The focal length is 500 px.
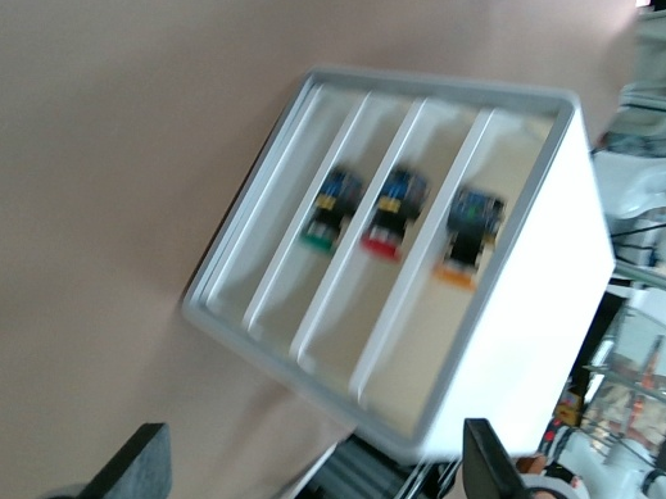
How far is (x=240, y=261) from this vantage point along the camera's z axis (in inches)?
20.35

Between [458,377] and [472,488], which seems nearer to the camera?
[472,488]

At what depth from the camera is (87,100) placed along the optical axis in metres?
0.387

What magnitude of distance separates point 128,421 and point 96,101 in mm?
319

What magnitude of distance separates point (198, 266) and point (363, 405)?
0.775 ft

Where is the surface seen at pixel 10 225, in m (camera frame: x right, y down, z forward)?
(-0.242, -0.018, 0.379)

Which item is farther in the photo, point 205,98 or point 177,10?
point 205,98

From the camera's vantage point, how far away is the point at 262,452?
69.9cm

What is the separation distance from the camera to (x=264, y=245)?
1.698 ft

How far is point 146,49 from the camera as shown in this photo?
405mm

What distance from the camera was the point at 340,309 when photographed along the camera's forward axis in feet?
1.384

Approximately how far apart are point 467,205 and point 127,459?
1.037ft

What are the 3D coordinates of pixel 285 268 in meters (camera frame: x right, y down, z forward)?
(-0.044, 0.018, 0.467)

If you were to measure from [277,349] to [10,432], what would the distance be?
0.786ft

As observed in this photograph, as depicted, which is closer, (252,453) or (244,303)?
(244,303)

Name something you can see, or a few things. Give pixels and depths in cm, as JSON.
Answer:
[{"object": "button", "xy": [467, 232], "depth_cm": 38.4}]

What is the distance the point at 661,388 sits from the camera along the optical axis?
1.476m

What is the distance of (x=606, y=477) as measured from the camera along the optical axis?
4.441ft
